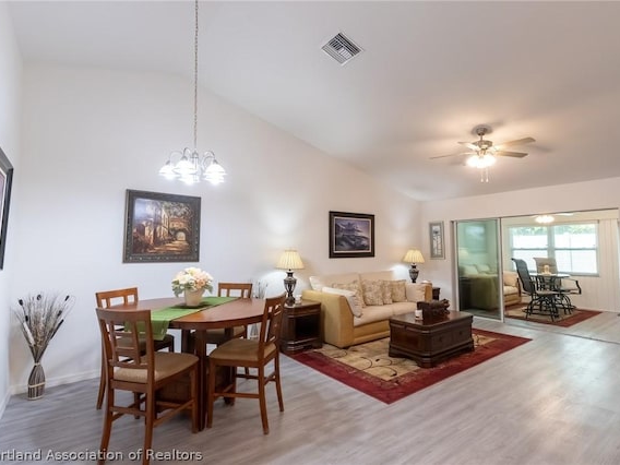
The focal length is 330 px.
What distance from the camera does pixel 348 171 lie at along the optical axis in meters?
5.84

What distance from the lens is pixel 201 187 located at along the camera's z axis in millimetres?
4271

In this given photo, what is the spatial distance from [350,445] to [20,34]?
4.36m

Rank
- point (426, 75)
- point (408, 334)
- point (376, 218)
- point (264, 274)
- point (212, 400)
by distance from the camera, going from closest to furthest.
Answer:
point (212, 400) < point (426, 75) < point (408, 334) < point (264, 274) < point (376, 218)

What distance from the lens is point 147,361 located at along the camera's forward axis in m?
2.15

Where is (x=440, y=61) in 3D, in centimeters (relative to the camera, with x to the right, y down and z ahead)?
(122, -160, 305)

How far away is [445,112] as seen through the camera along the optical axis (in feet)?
12.3

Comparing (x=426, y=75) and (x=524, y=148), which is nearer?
(x=426, y=75)

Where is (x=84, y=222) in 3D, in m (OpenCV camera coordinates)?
(-2.38, -0.11, 3.56)

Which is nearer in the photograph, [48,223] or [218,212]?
[48,223]

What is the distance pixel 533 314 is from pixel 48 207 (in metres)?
8.14

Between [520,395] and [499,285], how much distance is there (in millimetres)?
3459

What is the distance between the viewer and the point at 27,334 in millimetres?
3205

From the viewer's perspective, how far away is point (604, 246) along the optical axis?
22.7 ft

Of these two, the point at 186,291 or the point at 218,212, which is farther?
the point at 218,212

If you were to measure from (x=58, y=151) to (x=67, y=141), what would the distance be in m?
0.13

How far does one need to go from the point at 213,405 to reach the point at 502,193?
5.61 metres

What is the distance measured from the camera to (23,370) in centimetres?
325

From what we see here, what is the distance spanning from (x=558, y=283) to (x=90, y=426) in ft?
28.2

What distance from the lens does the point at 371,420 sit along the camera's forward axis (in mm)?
2596

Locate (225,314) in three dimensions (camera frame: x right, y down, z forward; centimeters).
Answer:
(-66, 65, 263)

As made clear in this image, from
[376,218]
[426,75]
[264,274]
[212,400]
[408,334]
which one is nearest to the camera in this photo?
[212,400]

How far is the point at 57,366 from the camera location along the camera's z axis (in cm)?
341
